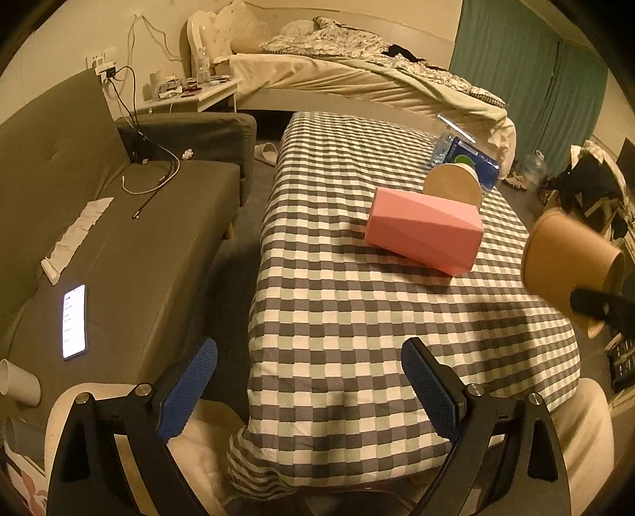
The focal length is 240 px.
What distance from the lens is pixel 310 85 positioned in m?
1.056

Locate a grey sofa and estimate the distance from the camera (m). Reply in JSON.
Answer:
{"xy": [119, 222], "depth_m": 0.481}

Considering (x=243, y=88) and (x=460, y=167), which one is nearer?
(x=460, y=167)

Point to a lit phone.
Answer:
[74,322]

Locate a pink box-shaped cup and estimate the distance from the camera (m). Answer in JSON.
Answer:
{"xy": [425, 234], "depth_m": 0.175}

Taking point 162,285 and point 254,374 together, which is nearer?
point 254,374

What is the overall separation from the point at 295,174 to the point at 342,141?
14.0cm

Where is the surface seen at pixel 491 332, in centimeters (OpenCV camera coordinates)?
(16.5, 5.4, 17.1)

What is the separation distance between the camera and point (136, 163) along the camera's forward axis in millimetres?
656

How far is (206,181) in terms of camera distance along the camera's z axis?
59.8cm

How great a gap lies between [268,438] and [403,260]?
17.7 centimetres

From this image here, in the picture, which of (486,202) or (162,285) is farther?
(162,285)

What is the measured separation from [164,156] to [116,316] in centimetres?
58.5

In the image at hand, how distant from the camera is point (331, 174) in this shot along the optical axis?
0.921ft

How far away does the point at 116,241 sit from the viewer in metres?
0.446

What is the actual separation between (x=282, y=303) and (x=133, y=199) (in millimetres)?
639

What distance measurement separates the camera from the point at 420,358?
9.0 cm

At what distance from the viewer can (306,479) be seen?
105mm

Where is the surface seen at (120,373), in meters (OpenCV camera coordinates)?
(-0.318, 0.171, 0.295)

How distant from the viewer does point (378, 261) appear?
204mm
